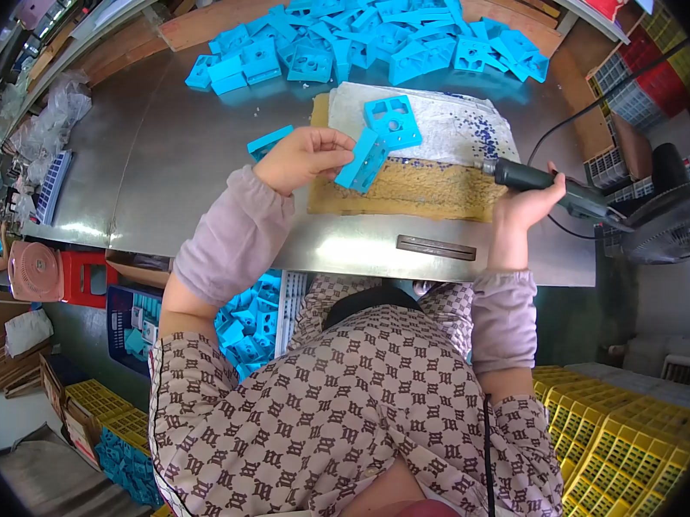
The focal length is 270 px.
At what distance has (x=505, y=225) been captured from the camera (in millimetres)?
309

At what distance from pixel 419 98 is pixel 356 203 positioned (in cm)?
24.2

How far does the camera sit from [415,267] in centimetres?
43.5

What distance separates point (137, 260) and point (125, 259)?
17.5 cm

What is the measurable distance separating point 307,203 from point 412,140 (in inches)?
8.35

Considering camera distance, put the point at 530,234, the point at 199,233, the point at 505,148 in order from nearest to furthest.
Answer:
the point at 199,233 → the point at 505,148 → the point at 530,234

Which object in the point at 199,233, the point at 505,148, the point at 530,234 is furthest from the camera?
the point at 530,234

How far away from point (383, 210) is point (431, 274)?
13.3 cm

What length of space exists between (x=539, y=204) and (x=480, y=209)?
146 millimetres

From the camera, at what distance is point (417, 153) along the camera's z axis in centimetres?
41.9

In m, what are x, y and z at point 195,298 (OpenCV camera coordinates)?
(-0.186, 0.050, 0.291)

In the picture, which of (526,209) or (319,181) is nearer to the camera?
(526,209)

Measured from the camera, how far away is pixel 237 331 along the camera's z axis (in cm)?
82.5

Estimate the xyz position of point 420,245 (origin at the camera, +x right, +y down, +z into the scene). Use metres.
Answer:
(0.124, -0.020, 0.420)

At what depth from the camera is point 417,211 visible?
1.395 ft

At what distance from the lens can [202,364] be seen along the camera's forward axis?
23.2 centimetres

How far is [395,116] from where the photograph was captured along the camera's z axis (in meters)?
0.400

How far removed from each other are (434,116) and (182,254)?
0.470 meters

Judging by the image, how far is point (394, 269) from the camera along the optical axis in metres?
0.437

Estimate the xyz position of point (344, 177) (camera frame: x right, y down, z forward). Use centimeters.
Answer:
(-0.1, -9.9, 31.5)

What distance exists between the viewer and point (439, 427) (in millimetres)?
205

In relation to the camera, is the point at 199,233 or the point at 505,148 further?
the point at 505,148

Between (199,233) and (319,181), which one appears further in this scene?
(319,181)
